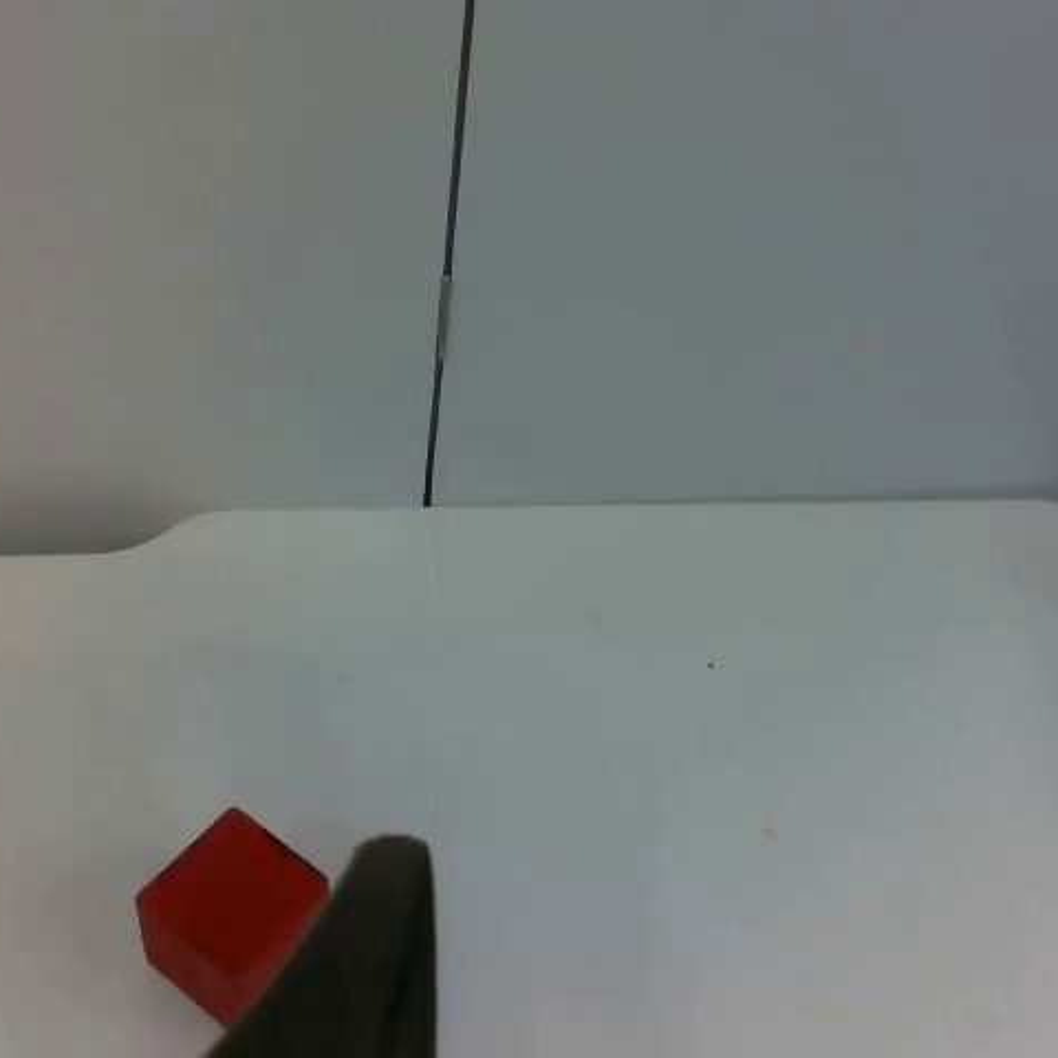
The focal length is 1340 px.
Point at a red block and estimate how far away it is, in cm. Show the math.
Pixel: (228, 909)
Edge pixels: (171, 980), (281, 842)
Size in the image = √((281 - 171)² + (980 - 842)²) = 176 px
Real size ≈ 6.4 cm
Distance from the camera = focal length · real size / size in the image = 1340 · 6.4 / 176 = 48.7 cm
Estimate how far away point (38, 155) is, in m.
0.524
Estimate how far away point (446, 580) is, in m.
0.669
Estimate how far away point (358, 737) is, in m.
0.595
